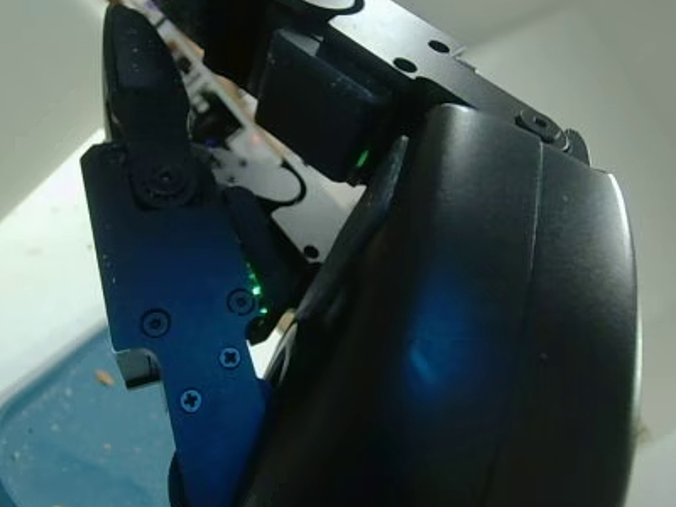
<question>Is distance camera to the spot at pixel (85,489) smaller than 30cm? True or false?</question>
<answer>true</answer>
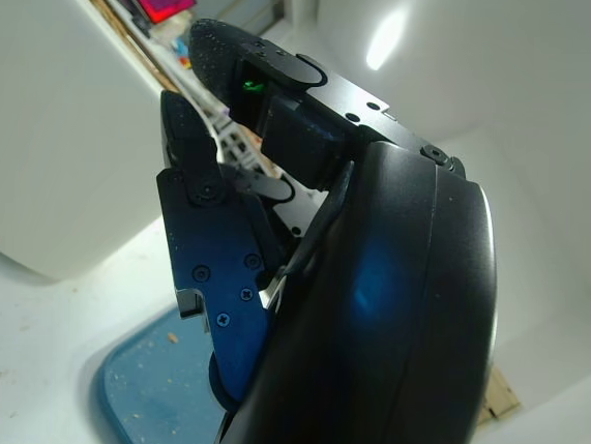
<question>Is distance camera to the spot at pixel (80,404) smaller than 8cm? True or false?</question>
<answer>false</answer>
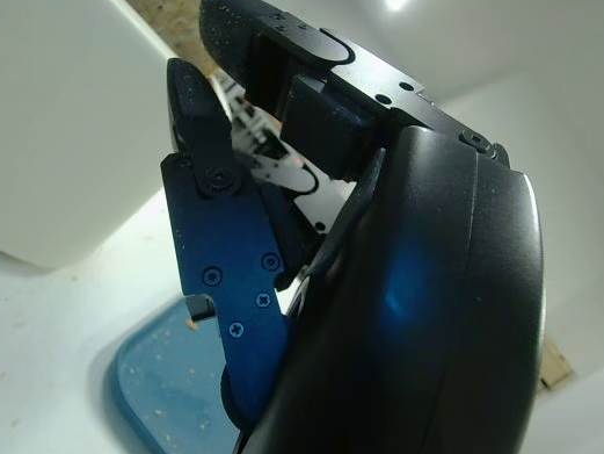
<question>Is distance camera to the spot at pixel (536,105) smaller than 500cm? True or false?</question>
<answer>true</answer>
